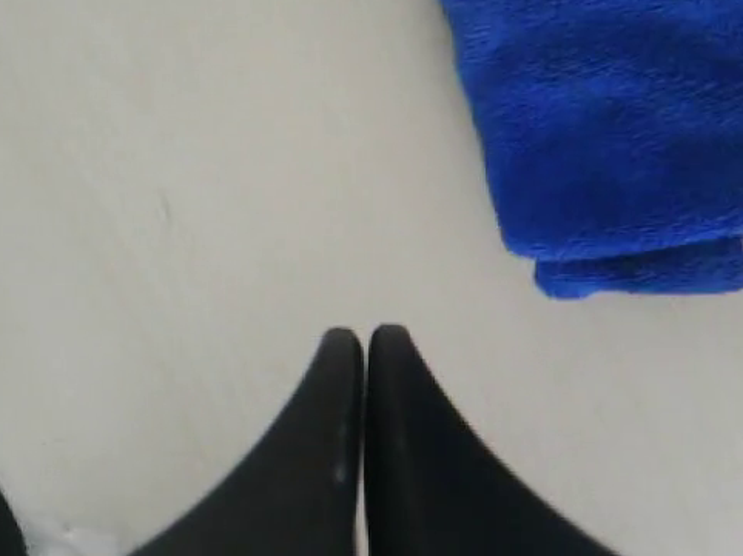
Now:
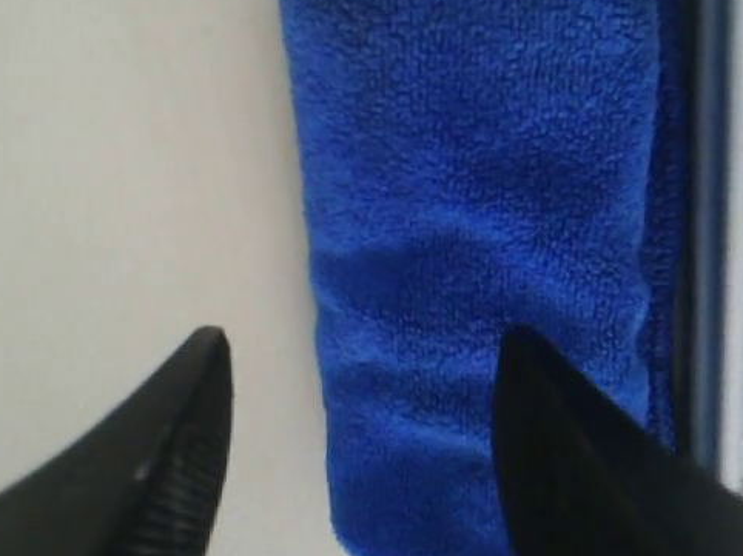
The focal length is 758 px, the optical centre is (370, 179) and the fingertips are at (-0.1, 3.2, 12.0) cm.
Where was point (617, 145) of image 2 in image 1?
out of view
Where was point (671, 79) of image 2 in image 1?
out of view
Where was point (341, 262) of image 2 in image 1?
out of view
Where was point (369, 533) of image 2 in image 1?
[532, 221]
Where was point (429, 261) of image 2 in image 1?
out of view
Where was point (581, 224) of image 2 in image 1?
out of view
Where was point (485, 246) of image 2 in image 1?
out of view
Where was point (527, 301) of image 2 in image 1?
out of view
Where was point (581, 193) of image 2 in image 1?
out of view
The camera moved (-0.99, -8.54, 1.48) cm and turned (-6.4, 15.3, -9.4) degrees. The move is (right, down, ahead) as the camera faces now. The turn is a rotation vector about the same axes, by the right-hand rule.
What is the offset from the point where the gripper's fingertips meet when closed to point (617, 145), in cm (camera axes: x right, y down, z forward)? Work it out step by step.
Match in image 1: out of view, so can't triangulate
Estimated depth ~ 13.2 cm
Right of the camera = (x - centre x) * depth / focal length = (617 - 370) * 13.2 / 758 = 4.3 cm
Down from the camera = (y - centre y) * depth / focal length = (145 - 179) * 13.2 / 758 = -0.6 cm
From the fingertips = (right, down, depth) - fingertips = (4.3, -0.6, 13.2) - (-0.1, 3.2, 12.0) = (4.4, -3.8, 1.2) cm
Is that point where the fingertips would close? no
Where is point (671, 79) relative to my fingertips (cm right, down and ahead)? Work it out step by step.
Match in image 1: out of view, so can't triangulate
Estimated depth ~ 13.9 cm
Right of the camera = (x - centre x) * depth / focal length = (671 - 370) * 13.9 / 758 = 5.5 cm
Down from the camera = (y - centre y) * depth / focal length = (79 - 179) * 13.9 / 758 = -1.8 cm
From the fingertips = (right, down, depth) - fingertips = (5.5, -1.8, 13.9) - (-0.1, 3.2, 12.0) = (5.6, -5.0, 1.9) cm
Is that point where the fingertips would close? no
